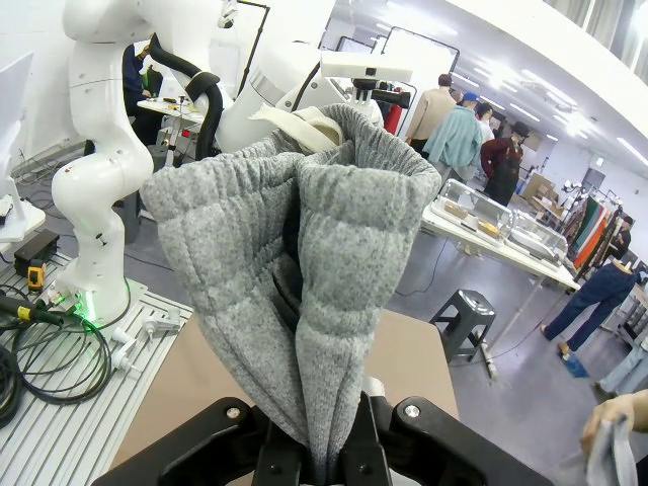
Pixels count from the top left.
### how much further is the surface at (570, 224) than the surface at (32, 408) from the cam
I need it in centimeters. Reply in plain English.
Roughly 357 cm.

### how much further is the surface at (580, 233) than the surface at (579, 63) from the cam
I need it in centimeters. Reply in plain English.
Roughly 100 cm.

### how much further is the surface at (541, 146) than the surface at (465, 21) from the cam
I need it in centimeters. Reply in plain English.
Roughly 191 cm.

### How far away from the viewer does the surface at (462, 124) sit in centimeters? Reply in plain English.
The camera is 348 cm from the surface at (462, 124).

